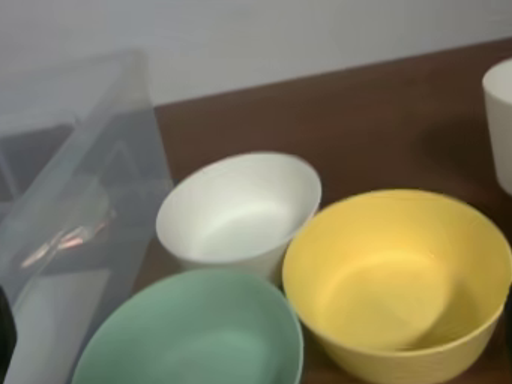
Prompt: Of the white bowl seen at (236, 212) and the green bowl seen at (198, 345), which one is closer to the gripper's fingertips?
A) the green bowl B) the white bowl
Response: A

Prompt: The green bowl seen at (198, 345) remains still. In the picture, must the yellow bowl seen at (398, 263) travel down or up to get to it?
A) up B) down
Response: B

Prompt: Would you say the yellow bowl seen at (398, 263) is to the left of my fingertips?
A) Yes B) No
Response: B

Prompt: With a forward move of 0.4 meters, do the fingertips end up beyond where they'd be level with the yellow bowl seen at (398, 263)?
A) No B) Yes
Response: B

